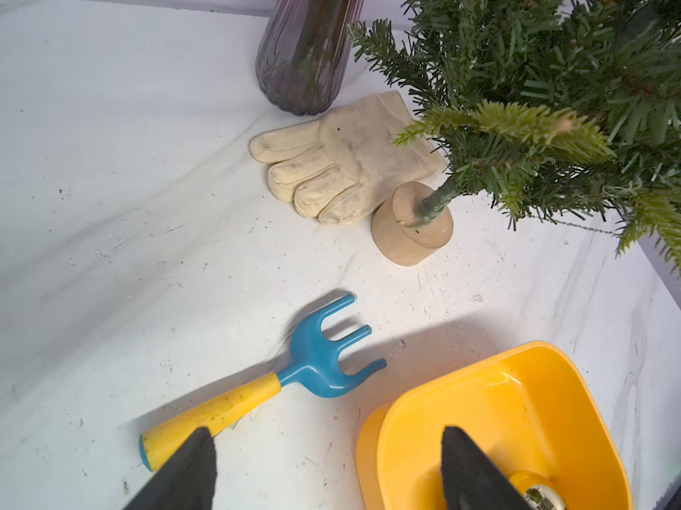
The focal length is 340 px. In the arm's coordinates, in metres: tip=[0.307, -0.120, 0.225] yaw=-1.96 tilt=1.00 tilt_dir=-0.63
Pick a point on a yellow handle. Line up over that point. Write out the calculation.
Yellow handle: at (275, 379)
Spot straight below the gripper: (241, 445)
Offset right in the picture ≈ 0.019 m
Offset up in the picture ≈ 0.044 m
Picture right, in the arm's axes = (cos(yaw), sin(yaw)) = (cos(-1.96), sin(-1.96)) = (-0.379, -0.925)
Picture up, in the arm's axes = (-sin(yaw), cos(yaw)) = (0.925, -0.379)
Move = offset right × picture right + offset up × picture up = 0.019 × (-0.379, -0.925) + 0.044 × (0.925, -0.379) = (0.033, -0.034) m
Goal = tip + move = (0.307, -0.120) + (0.033, -0.034) = (0.340, -0.154) m
Length of the move = √(0.033² + (-0.034)²) = 0.047 m
Lined up before moving (within 0.02 m)? 0.047 ≥ 0.02, so no
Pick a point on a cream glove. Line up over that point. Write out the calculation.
Cream glove: at (345, 158)
Spot straight below the gripper: (241, 445)
Offset right in the picture ≈ 0.082 m
Offset up in the picture ≈ 0.282 m
Picture right, in the arm's axes = (cos(yaw), sin(yaw)) = (cos(-1.96), sin(-1.96)) = (-0.379, -0.925)
Picture up, in the arm's axes = (-sin(yaw), cos(yaw)) = (0.925, -0.379)
Move = offset right × picture right + offset up × picture up = 0.082 × (-0.379, -0.925) + 0.282 × (0.925, -0.379) = (0.230, -0.183) m
Goal = tip + move = (0.307, -0.120) + (0.230, -0.183) = (0.537, -0.303) m
Length of the move = √(0.230² + (-0.183)²) = 0.294 m
Lined up before moving (within 0.02 m)? 0.294 ≥ 0.02, so no
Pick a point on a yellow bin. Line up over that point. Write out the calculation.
Yellow bin: at (382, 427)
Spot straight below the gripper: (241, 445)
Offset right in the picture ≈ 0.091 m
Offset up in the picture ≈ 0.012 m
Picture right, in the arm's axes = (cos(yaw), sin(yaw)) = (cos(-1.96), sin(-1.96)) = (-0.379, -0.925)
Picture up, in the arm's axes = (-sin(yaw), cos(yaw)) = (0.925, -0.379)
Move = offset right × picture right + offset up × picture up = 0.091 × (-0.379, -0.925) + 0.012 × (0.925, -0.379) = (-0.023, -0.089) m
Goal = tip + move = (0.307, -0.120) + (-0.023, -0.089) = (0.284, -0.209) m
Length of the move = √((-0.023)² + (-0.089)²) = 0.092 m
Lined up before moving (within 0.02 m)? 0.092 ≥ 0.02, so no
